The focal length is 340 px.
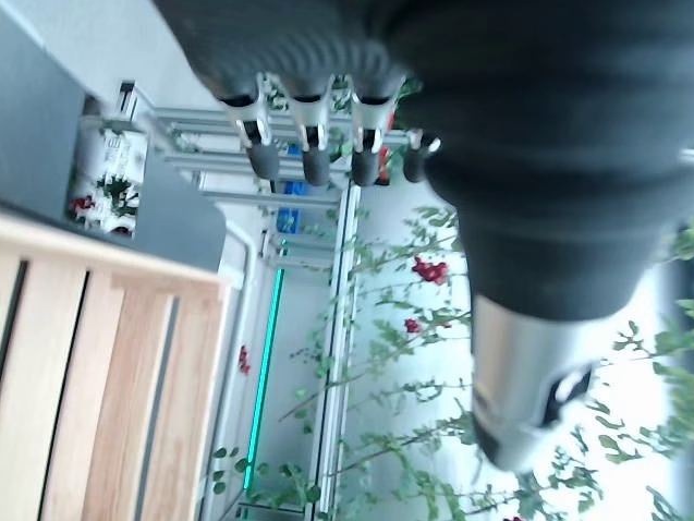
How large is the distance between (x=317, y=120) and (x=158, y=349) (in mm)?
362

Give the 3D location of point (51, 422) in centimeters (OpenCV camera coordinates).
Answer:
(-27.8, 15.3, 32.0)

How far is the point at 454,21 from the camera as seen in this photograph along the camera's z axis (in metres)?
0.051

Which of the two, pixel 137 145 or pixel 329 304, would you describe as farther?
pixel 329 304

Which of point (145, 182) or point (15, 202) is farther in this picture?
point (145, 182)

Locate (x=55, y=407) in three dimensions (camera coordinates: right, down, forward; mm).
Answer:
(-278, 140, 324)

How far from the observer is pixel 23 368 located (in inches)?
11.65

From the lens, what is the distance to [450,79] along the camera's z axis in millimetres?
55

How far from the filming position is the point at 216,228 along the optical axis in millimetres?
798

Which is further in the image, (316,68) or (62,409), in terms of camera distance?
(62,409)

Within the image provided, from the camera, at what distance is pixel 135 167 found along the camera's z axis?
0.527 metres

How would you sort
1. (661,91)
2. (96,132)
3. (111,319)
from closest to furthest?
(661,91) < (111,319) < (96,132)

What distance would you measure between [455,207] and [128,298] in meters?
0.444

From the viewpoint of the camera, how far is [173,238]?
63.1 cm

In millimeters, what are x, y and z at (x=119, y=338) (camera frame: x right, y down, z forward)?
(-260, 90, 394)

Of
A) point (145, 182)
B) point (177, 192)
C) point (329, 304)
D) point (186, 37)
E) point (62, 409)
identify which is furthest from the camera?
point (329, 304)

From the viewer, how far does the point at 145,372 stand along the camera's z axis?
0.388 meters

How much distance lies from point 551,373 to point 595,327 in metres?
0.012

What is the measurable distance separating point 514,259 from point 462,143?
0.022 meters

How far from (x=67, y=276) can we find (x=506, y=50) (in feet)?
1.370

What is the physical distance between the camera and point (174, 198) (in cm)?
63.2

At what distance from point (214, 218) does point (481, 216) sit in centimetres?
79.4

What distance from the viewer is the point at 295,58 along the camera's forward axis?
79 millimetres
